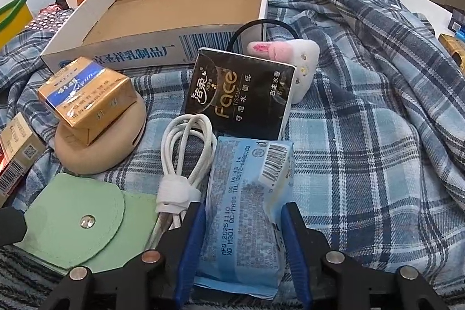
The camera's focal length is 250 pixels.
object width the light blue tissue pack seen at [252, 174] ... 3 centimetres.
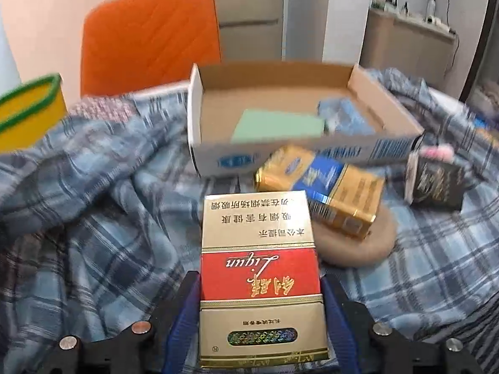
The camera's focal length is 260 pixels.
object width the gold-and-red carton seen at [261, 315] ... 5 centimetres.
